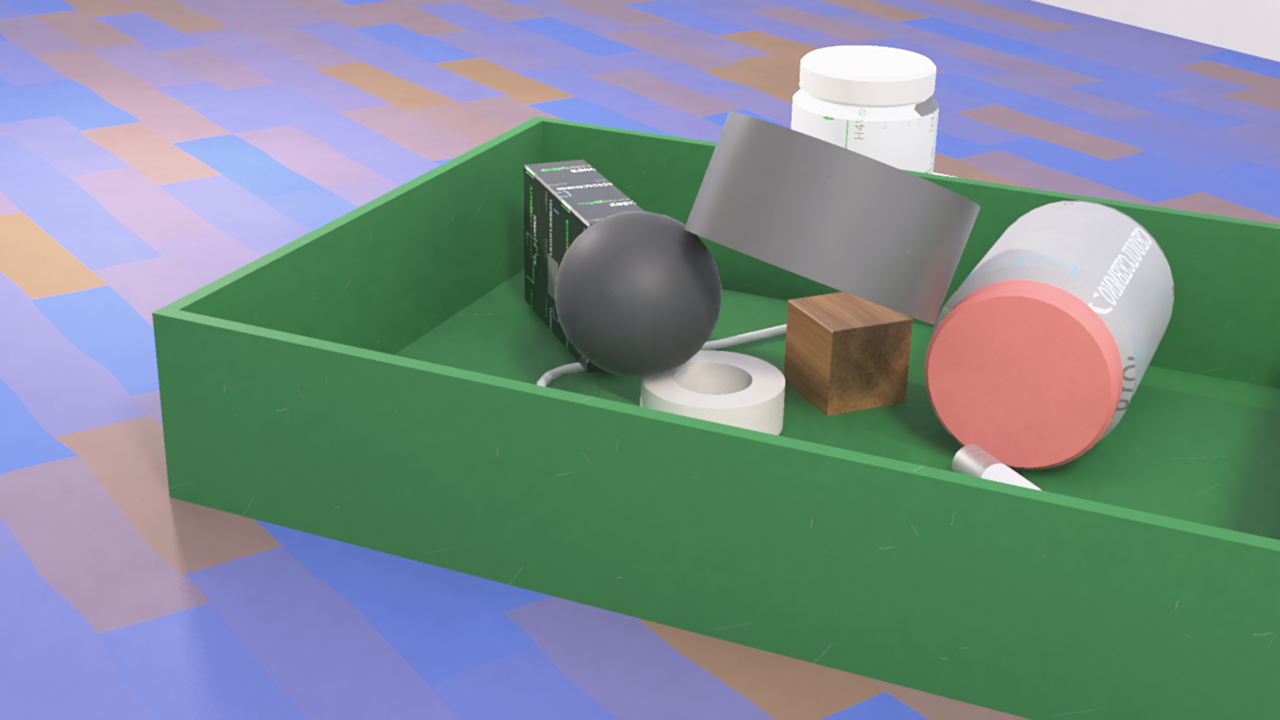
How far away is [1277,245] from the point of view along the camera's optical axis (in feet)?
2.492

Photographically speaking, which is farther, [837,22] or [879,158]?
[837,22]

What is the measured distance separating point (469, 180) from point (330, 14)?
2.171 ft

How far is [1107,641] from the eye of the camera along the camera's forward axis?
53.1 cm

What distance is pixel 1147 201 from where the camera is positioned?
1032mm

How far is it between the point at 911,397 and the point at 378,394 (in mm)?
256

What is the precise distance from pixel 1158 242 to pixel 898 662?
0.299 metres

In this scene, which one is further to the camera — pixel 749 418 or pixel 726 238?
pixel 749 418

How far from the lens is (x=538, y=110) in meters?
1.186

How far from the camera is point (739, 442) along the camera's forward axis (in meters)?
0.560

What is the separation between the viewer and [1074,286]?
67.7 cm

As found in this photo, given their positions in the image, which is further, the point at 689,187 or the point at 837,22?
the point at 837,22

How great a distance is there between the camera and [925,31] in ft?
4.681

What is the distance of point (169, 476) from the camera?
670 millimetres

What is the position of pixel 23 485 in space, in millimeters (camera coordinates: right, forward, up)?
(-235, 680, -48)

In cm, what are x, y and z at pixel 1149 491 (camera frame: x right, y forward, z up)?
(19.7, 68.8, -5.1)

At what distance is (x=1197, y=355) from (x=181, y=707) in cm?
47.1
